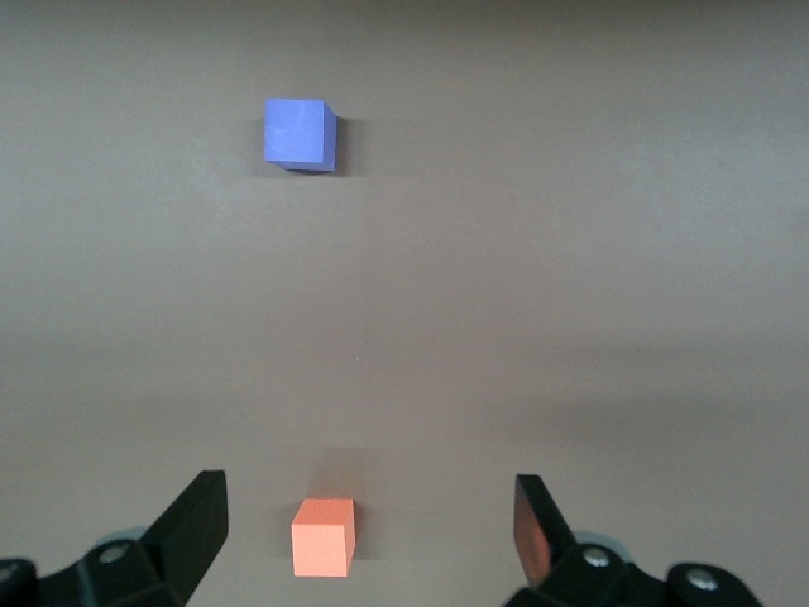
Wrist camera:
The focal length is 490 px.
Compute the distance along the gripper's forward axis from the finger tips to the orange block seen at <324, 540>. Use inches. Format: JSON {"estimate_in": 14.0}
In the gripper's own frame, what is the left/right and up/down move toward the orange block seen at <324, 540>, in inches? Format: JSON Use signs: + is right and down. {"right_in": -3.1, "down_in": 9.7}
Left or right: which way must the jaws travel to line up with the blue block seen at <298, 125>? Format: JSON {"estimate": "left"}
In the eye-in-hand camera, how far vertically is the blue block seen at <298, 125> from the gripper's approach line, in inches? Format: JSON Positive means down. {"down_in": -7.8}
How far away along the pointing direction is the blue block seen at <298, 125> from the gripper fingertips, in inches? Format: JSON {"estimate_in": 13.6}
